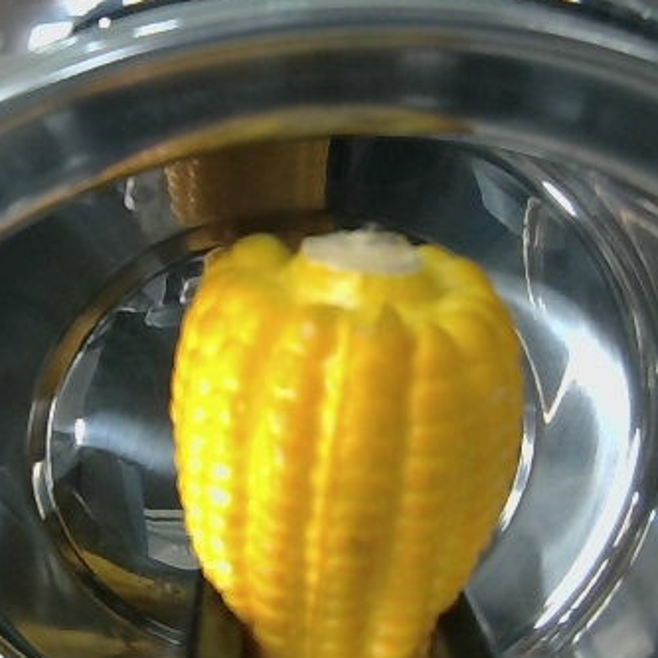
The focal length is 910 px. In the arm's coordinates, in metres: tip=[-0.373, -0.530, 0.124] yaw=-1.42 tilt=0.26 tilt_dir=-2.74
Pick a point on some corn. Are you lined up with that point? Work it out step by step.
Corn: pixel (348, 396)
Spot straight below the gripper: (325, 619)
Error right in the image ≈ -0.002 m
Error up in the image ≈ 0.056 m
Image right, in the arm's axes = (cos(yaw), sin(yaw)) = (cos(-1.42), sin(-1.42)) = (0.150, -0.989)
Image up, in the arm's axes = (-sin(yaw), cos(yaw)) = (0.989, 0.150)
Move = error right · image right + error up · image up = -0.002 · (0.150, -0.989) + 0.056 · (0.989, 0.150) = (0.055, 0.010) m
Target = tip + move = (-0.373, -0.530) + (0.055, 0.010) = (-0.318, -0.520) m
Distance to move = √(0.055² + 0.010²) = 0.056 m
Lined up (within 0.02 m)? 0.056 ≥ 0.02, so no
